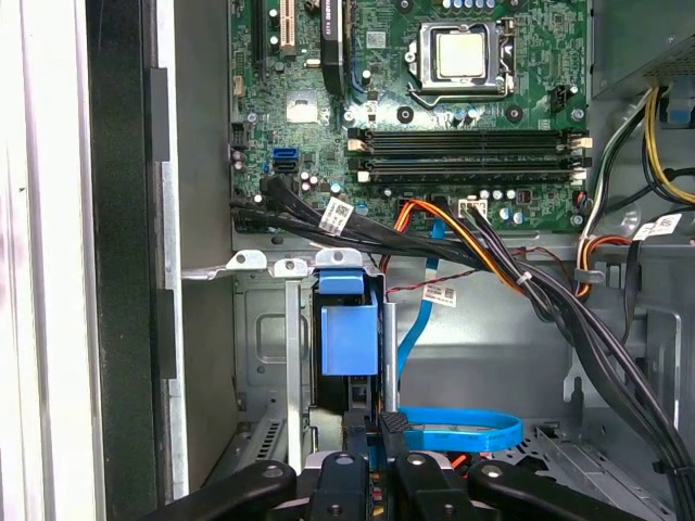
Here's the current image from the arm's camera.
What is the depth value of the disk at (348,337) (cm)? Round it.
16
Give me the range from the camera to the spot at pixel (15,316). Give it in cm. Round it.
33
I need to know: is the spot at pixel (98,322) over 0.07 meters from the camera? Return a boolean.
true
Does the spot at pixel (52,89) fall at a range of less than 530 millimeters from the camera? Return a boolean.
true
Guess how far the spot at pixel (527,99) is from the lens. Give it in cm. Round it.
30
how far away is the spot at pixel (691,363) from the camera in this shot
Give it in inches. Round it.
8
